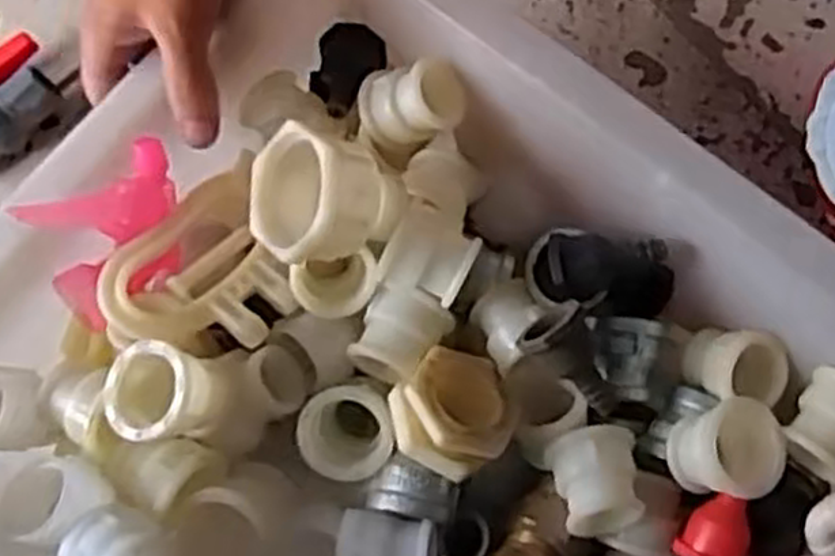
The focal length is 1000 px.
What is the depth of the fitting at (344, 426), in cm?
46.6
